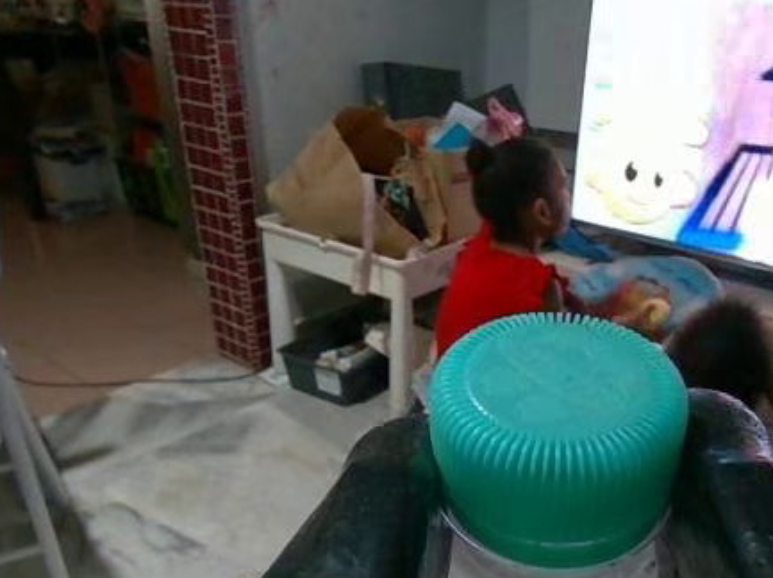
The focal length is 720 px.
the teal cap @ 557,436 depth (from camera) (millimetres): 73
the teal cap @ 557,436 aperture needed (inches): 1.1
